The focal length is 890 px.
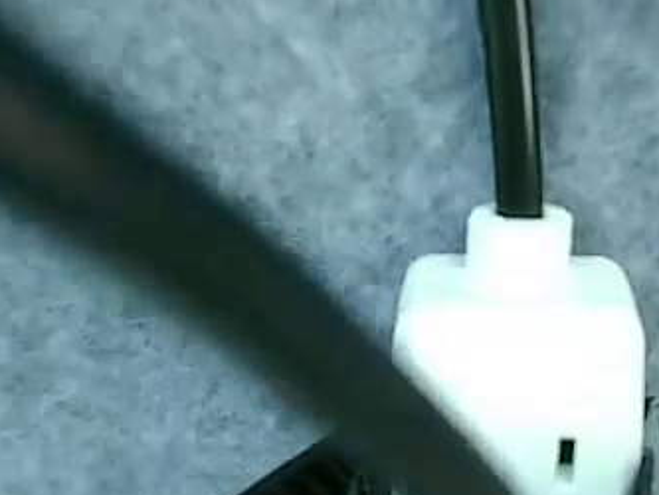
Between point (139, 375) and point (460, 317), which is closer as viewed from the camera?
point (460, 317)

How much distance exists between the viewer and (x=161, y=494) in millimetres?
131

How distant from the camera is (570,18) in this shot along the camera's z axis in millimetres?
97

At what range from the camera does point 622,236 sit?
10.7 centimetres

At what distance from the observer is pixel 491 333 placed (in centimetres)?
9.6

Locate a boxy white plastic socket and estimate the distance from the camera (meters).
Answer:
(519, 379), 0.097 meters

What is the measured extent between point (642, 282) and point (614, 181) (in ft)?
0.047

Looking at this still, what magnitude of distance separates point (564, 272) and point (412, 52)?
0.098ft

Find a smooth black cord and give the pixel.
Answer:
(503, 40)

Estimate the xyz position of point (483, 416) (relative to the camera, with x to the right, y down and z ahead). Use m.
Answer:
(0.017, 0.019, 0.098)

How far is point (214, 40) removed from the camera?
103 millimetres

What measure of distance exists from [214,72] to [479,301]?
0.128 ft

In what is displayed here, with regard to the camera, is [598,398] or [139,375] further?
[139,375]

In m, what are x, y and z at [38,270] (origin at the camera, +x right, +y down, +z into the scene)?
(-0.036, 0.003, 0.117)

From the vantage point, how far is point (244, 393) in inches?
4.80

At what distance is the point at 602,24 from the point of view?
9.7 centimetres

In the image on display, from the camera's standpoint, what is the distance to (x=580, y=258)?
0.351ft

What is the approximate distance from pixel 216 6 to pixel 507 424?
5.6 centimetres
